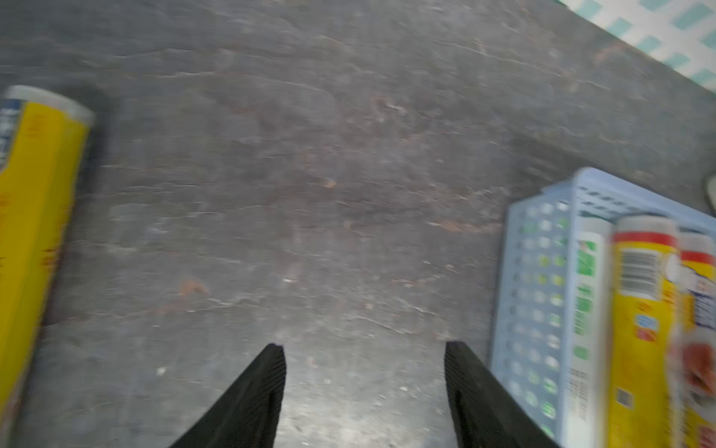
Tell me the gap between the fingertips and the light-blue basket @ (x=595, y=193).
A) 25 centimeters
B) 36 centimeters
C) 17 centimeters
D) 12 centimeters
A)
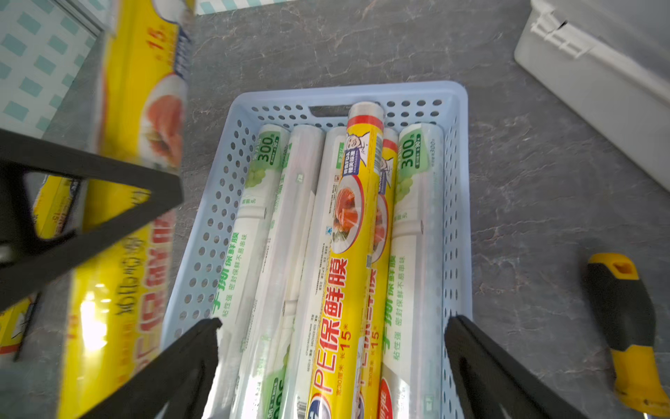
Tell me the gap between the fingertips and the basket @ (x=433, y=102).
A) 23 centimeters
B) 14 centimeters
A)
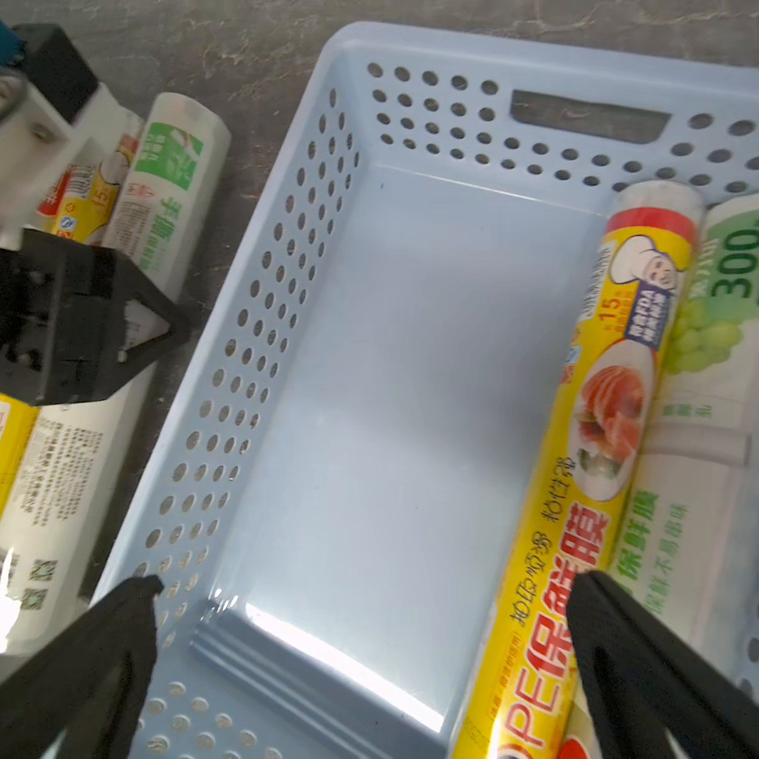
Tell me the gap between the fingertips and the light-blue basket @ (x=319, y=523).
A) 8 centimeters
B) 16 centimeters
B)
